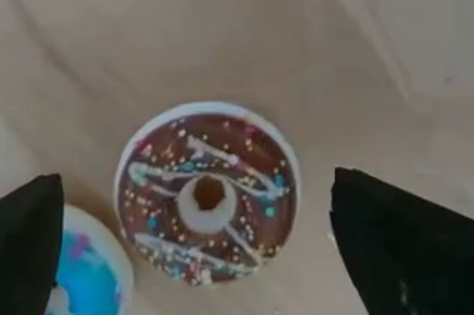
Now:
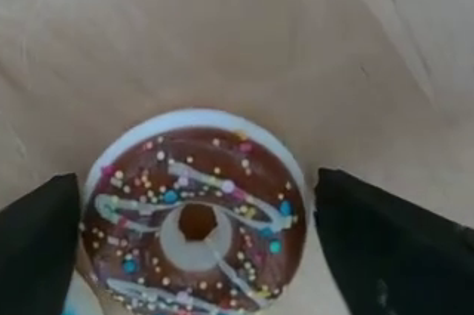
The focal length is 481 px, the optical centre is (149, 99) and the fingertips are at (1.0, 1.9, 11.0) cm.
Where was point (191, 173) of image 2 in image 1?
[205, 147]
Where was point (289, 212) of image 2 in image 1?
[282, 183]
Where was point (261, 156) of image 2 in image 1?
[261, 137]
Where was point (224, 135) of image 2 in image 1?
[232, 120]
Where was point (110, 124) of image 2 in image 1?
[144, 110]
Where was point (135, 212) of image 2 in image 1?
[159, 177]
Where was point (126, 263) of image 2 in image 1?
[150, 220]
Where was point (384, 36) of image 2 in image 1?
[370, 46]
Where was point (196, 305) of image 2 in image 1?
[205, 258]
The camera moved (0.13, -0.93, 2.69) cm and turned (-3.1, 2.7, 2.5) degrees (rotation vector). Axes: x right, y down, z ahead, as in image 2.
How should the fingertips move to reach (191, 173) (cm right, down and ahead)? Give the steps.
Same point in image 1: (205, 147)
Lens distortion: small
Without the rotation = (205, 147) rotated by (3.1, -2.7, -2.5) degrees = (183, 119)
Shift in y = 119 − 173 = -54 px
Pixels from centre = 119 − 99 = 20 px
Depth = (focal length × move down − pixels from centre × move ahead) / shift = (481 × (-0.93) − 20 × 2.69) / (-54) = (-447.33 − 53.8) / (-54) = -501.13 / (-54) = 9.3 cm
Right of the camera = (x − centre x) × depth / focal length = (191 − 149) × 9.3 / 481 = 0.8 cm
Down from the camera = (y − centre y) × depth / focal length = (173 − 99) × 9.3 / 481 = 1.4 cm
From the fingertips = (right, down, depth) − fingertips = (0.8, 1.4, 9.3) − (1.0, 1.9, 11.0) = (-0.2, -0.5, -1.7) cm
Between the fingers? maybe
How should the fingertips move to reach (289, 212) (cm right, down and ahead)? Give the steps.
Same point in image 1: (282, 183)
Lens distortion: small
Without the rotation = (282, 183) rotated by (3.1, -2.7, -2.5) degrees = (260, 150)
Shift in y = 150 − 212 = -62 px
Pixels from centre = 150 − 99 = 51 px
Depth = (focal length × move down − pixels from centre × move ahead) / shift = (481 × (-0.93) − 51 × 2.69) / (-62) = (-447.33 − 137.19) / (-62) = -584.52 / (-62) = 9.4 cm
Right of the camera = (x − centre x) × depth / focal length = (289 − 149) × 9.4 / 481 = 2.7 cm
Down from the camera = (y − centre y) × depth / focal length = (212 − 99) × 9.4 / 481 = 2.2 cm
From the fingertips = (right, down, depth) − fingertips = (2.7, 2.2, 9.4) − (1.0, 1.9, 11.0) = (1.7, 0.3, -1.6) cm
Between the fingers? yes
